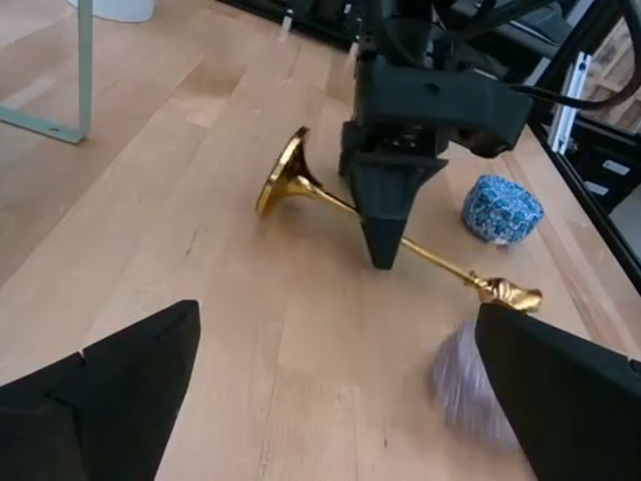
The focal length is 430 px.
The picture puts the point at (214, 254) at a depth of twenty-seven centimetres.
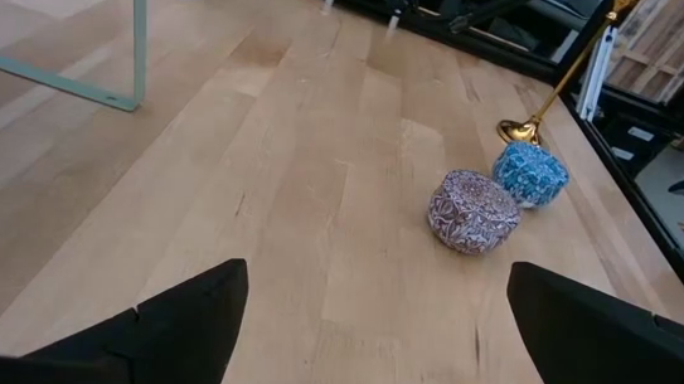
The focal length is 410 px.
The picture puts the point at (209, 309) at a depth of eight centimetres.
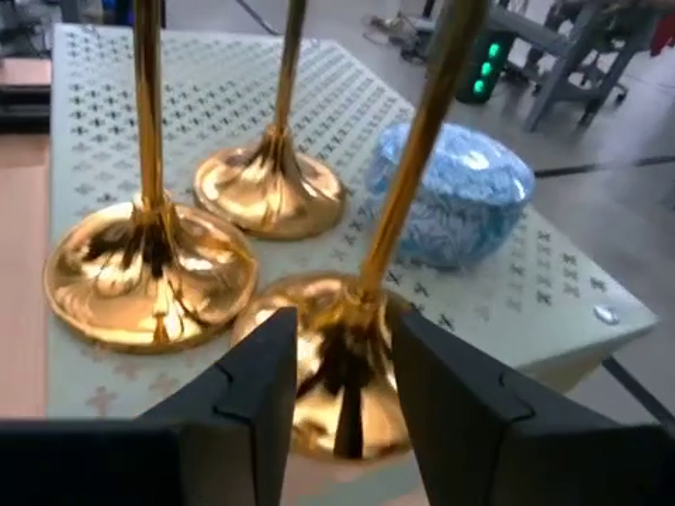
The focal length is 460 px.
The picture puts the point at (447, 307) at a depth of seventeen centimetres.
